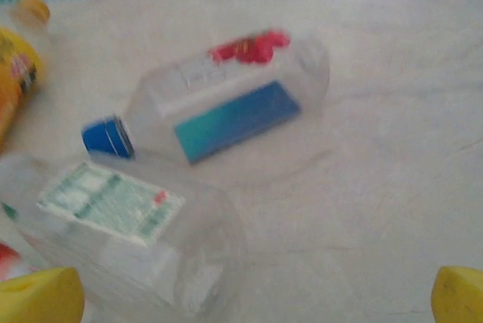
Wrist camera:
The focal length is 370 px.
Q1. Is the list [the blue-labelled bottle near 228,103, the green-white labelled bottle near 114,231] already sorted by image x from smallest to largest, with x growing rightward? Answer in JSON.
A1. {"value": "no"}

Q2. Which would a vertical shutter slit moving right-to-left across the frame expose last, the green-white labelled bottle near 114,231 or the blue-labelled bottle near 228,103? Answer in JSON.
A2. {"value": "the green-white labelled bottle"}

